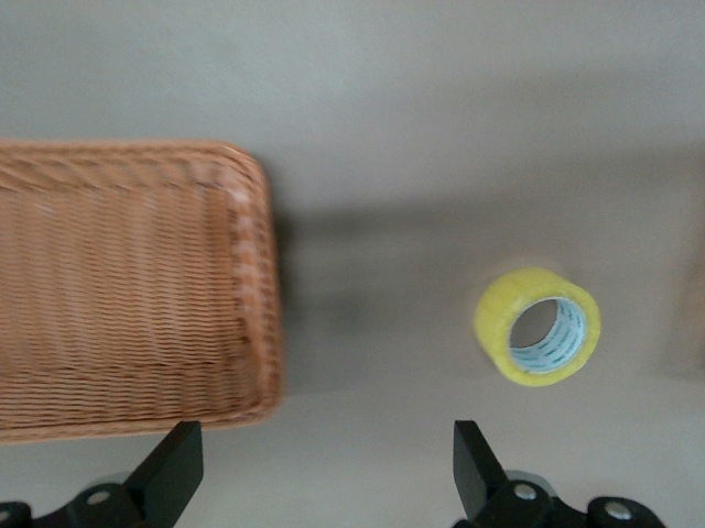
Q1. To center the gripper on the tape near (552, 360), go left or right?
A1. Right

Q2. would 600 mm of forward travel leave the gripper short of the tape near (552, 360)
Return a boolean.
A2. False

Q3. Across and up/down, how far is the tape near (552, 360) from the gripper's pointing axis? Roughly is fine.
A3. Right: 0.21 m and down: 0.06 m

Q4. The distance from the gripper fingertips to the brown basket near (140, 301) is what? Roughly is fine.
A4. 0.30 m

